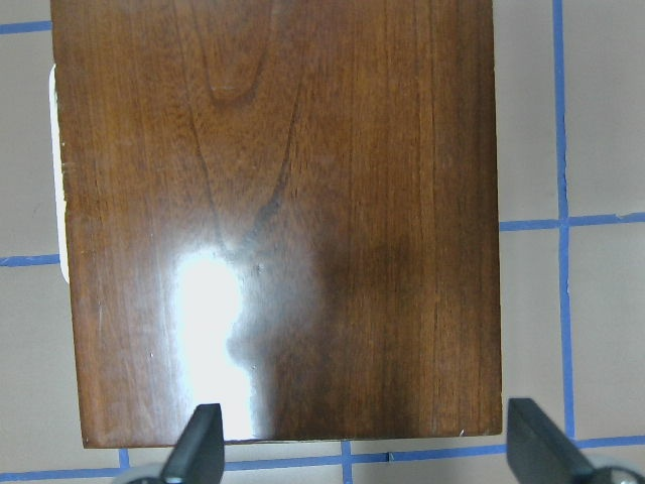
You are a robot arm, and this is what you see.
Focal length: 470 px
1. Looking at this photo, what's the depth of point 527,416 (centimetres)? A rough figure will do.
13 centimetres.
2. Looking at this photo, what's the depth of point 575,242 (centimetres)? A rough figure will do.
49 centimetres.
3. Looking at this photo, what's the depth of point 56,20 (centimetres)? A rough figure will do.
29 centimetres.
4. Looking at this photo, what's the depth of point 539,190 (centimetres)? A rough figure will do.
49 centimetres.
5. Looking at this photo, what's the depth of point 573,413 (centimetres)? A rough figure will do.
51 centimetres.
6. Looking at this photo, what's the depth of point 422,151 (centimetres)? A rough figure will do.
29 centimetres.
